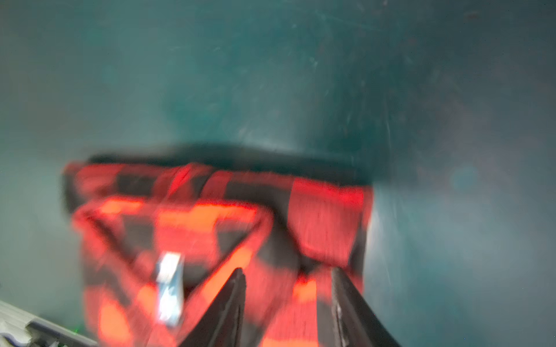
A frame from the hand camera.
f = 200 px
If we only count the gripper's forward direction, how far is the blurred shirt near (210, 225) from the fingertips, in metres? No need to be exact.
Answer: 0.03m in the pointing direction.
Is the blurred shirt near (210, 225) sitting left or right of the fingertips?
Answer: Left, as far as I can tell.
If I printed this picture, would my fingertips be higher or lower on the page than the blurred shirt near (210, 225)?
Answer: The fingertips are lower in the picture.
